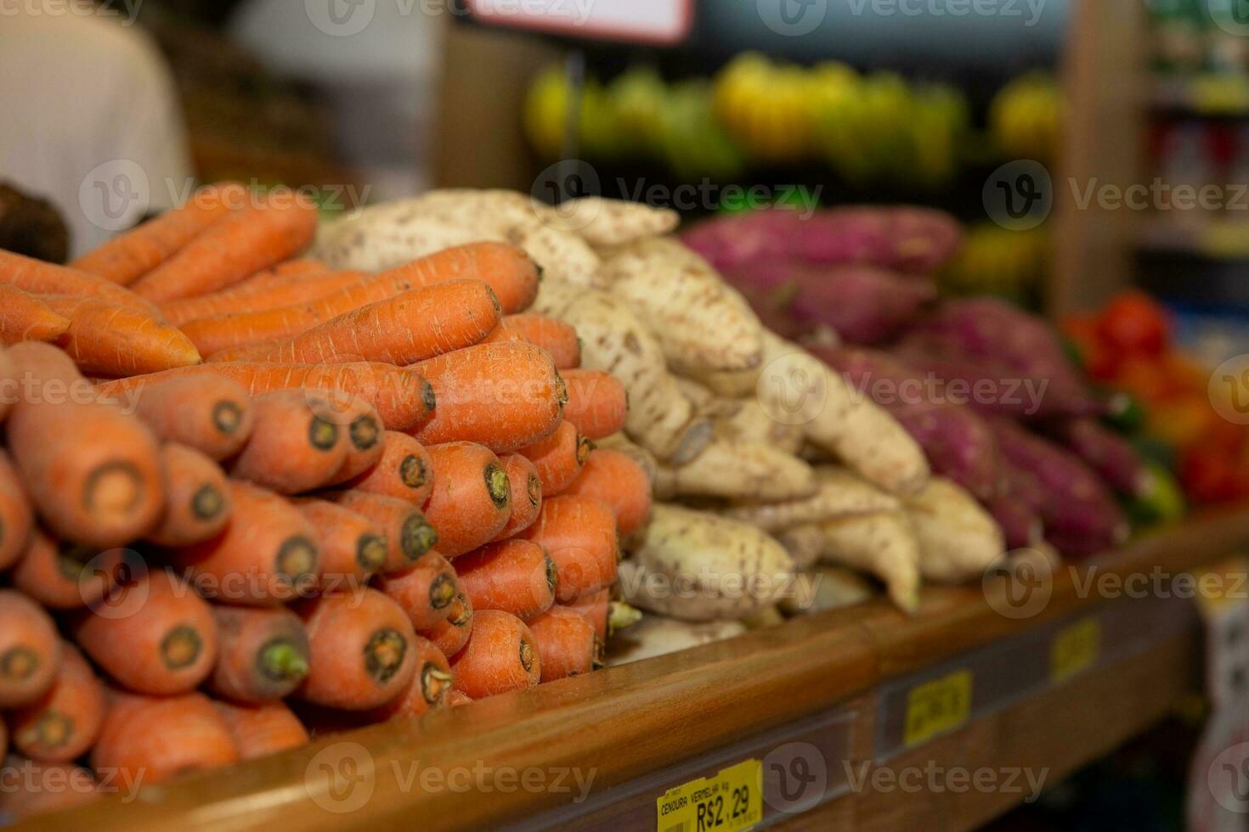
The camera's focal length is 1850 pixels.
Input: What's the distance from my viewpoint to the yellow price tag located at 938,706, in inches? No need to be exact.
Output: 44
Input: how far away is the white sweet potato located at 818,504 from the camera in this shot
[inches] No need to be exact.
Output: 44
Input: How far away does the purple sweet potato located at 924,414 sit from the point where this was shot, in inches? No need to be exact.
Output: 47
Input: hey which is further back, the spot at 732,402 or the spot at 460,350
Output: spot at 732,402
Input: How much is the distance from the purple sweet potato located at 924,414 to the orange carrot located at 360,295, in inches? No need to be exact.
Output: 16
